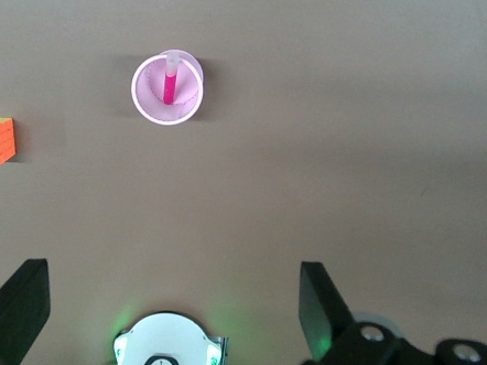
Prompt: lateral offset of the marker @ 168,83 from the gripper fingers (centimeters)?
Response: Just about 3.6 cm left.

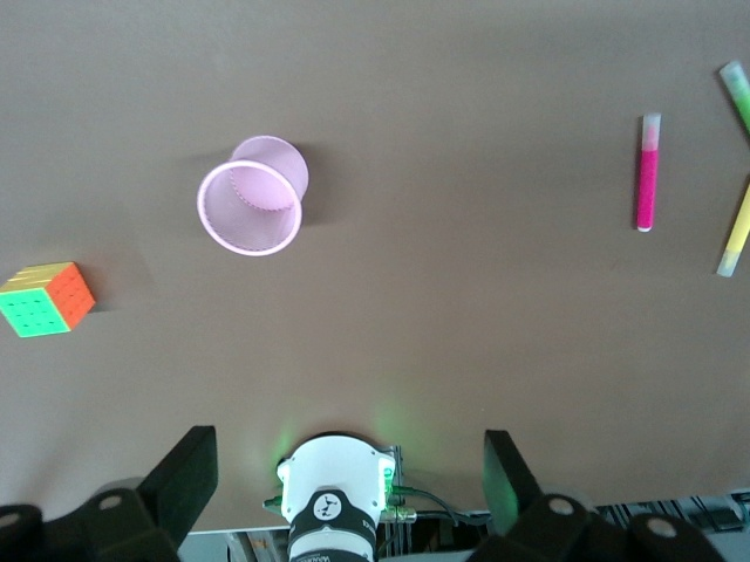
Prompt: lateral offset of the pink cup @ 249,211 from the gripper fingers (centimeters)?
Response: Just about 12.8 cm left.

